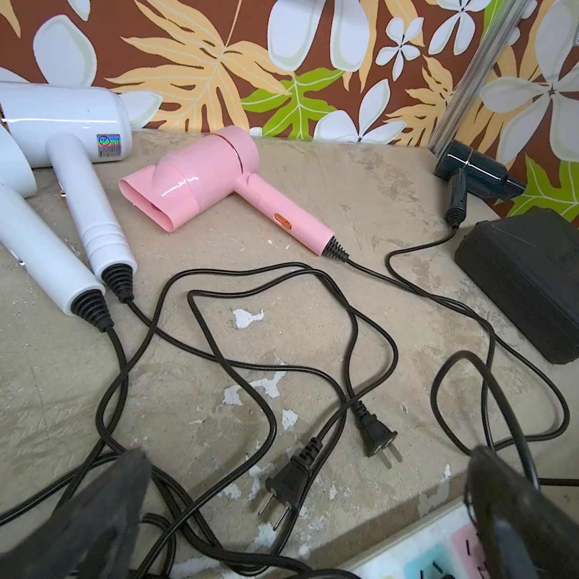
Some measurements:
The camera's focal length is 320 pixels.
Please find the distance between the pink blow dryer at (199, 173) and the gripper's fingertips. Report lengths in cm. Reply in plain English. Looks like 31.9 centimeters.
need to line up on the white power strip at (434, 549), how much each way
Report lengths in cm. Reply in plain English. 8.0 centimeters to the right and 15.0 centimeters down in the tool frame.
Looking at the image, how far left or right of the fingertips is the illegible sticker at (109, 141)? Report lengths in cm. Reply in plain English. 22.5 centimeters to the left or so.
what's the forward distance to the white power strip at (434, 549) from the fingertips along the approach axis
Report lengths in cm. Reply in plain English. About 5.2 centimeters.
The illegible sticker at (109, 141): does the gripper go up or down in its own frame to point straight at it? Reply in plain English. In the gripper frame, pointing straight at the illegible sticker at (109, 141) requires the gripper to move up.
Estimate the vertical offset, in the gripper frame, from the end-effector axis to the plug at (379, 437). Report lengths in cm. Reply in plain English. The up/down move of the end effector in its own frame that lines it up with the plug at (379, 437) is 13.4 centimeters down.
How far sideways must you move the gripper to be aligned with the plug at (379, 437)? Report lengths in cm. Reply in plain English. Best guess: 5.6 centimeters to the right.
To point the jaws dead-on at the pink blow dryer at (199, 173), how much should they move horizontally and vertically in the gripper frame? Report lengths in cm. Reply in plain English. In the gripper's frame, pointing the fingers straight at the pink blow dryer at (199, 173) calls for a shift of 11.8 centimeters to the left and 3.0 centimeters up.
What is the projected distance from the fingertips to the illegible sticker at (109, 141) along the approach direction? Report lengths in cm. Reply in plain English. Around 32.8 centimeters to go.
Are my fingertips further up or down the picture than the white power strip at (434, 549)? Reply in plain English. In the picture, the fingertips appear further up.
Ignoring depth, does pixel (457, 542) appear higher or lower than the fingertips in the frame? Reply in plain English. Pixel (457, 542) is lower in the frame.
